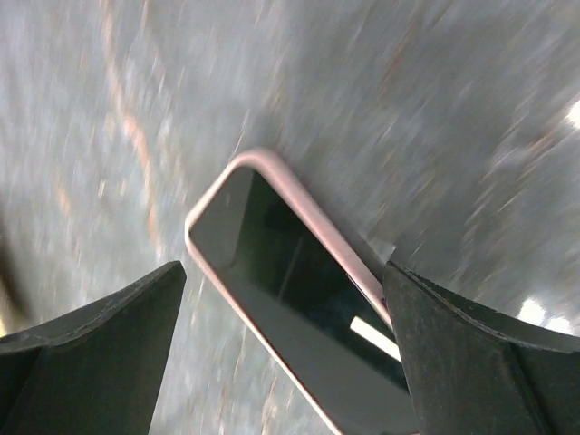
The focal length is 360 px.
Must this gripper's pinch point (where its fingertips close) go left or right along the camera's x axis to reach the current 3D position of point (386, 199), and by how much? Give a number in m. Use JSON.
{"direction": "right", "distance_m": 0.042}

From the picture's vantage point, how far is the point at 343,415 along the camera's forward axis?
0.607 ft

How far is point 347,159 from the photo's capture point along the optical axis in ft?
0.479

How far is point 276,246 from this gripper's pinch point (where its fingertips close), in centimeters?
2.0

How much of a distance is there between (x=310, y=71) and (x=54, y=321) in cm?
12.1

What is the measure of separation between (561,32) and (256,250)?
0.455ft

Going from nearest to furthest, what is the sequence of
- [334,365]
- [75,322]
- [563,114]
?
[75,322] → [563,114] → [334,365]

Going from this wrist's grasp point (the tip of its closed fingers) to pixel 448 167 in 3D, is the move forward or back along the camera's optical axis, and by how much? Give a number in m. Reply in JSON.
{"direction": "back", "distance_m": 0.021}

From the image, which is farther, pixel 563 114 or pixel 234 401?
pixel 234 401

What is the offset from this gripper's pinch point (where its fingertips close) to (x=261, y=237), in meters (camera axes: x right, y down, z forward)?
(-0.011, -0.011, 0.022)

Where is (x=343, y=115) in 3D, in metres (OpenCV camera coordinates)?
(0.022, -0.041, 0.141)

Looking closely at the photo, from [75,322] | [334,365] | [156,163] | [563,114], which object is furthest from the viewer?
[156,163]

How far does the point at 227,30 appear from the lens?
15.4cm

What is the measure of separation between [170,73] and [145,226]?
0.099m

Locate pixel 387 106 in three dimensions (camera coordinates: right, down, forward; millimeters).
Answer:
(37, -42, 131)

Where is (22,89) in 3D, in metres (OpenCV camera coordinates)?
(-0.189, -0.091, 0.249)

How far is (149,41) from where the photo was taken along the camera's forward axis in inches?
6.99

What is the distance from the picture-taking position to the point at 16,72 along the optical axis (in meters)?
0.246

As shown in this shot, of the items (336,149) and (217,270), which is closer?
(336,149)

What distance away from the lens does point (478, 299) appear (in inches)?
5.43

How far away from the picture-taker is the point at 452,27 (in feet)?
0.372

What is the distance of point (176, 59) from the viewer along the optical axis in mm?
173

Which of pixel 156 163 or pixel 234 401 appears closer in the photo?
pixel 156 163

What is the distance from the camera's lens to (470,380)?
79 mm

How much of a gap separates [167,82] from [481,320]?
173 millimetres

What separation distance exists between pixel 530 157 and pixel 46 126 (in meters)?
0.288

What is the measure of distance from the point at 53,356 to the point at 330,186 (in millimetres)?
115
